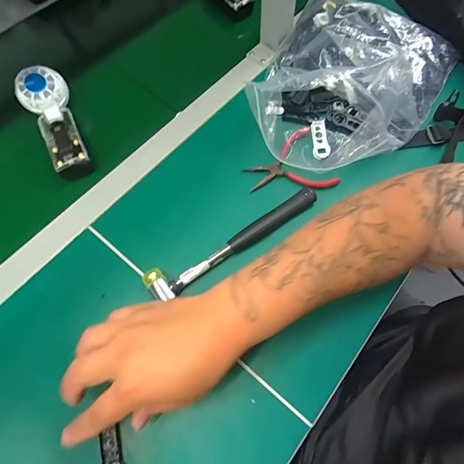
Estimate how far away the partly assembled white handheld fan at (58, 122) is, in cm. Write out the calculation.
Edges: (29, 67), (84, 176)
True size ≈ 16.6 cm
Size in pixels = sqrt((84 - 29)^2 + (176 - 67)^2) = 122 px
Focal length ≈ 330 px
Distance = focal length * true size / size in pixels = 330 * 16.6 / 122 = 44.9 cm
